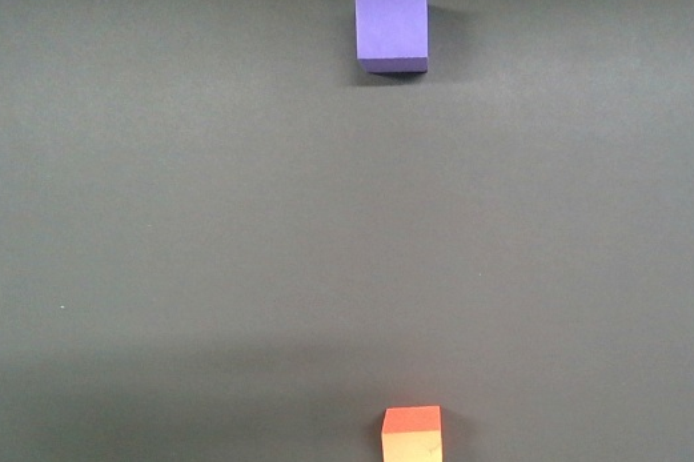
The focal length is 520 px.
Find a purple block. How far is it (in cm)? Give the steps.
Position in the image: (392, 15)
Opposite edges: (357, 30), (426, 30)
Size in pixels = 426 - 357 = 69 px
Physical size ~ 6.0 cm
Distance = focal length * physical size / size in pixels = 520 * 6.0 / 69 = 45.2 cm
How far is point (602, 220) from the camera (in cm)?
53.1
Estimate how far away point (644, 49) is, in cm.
49.1
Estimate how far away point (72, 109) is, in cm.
52.1
